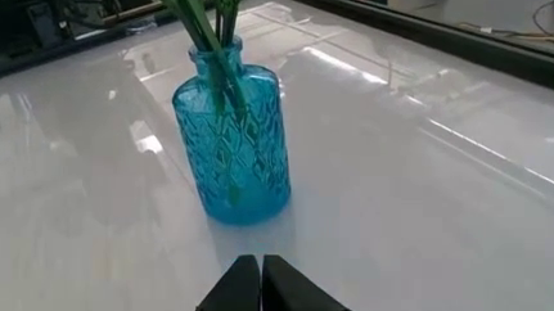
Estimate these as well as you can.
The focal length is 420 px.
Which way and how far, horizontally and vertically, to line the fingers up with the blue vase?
0.1 in to the left and 0.2 in up to line up with the blue vase.
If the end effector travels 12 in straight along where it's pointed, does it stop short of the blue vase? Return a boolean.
False
